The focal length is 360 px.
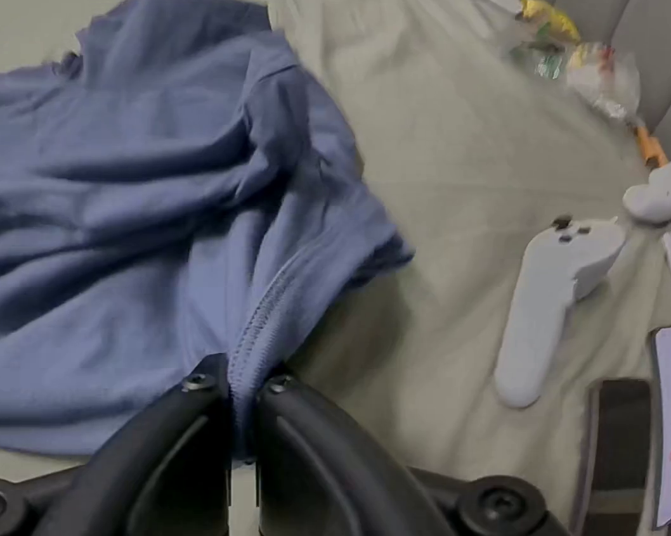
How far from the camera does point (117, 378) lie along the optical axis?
121mm

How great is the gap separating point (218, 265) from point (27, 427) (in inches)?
4.51

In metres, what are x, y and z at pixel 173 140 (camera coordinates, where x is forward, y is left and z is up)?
(0.159, 0.080, 0.064)

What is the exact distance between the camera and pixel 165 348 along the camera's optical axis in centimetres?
13.4

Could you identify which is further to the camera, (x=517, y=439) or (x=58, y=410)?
(x=517, y=439)

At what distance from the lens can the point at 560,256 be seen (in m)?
0.19

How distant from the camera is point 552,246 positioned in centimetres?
20.0

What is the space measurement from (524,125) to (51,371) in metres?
0.38

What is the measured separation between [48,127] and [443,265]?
258 mm

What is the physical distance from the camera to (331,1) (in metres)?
0.33

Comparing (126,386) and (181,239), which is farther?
(181,239)

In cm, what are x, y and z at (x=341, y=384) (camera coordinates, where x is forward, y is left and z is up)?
(16.6, -0.5, -5.4)

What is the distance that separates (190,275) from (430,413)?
132mm

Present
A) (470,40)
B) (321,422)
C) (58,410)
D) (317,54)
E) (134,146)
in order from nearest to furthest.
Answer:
(321,422) → (58,410) → (134,146) → (317,54) → (470,40)

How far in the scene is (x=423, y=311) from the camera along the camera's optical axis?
192 mm

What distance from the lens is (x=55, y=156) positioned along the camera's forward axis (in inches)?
5.70

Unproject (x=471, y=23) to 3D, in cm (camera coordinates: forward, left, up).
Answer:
(37.9, -19.7, 29.8)

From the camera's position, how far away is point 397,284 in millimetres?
194

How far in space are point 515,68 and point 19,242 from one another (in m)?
0.48

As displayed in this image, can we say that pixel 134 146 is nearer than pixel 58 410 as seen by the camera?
No

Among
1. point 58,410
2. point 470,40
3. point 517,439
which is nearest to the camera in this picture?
point 58,410

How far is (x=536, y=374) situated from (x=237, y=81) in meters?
0.25

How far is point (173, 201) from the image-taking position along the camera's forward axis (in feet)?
0.48
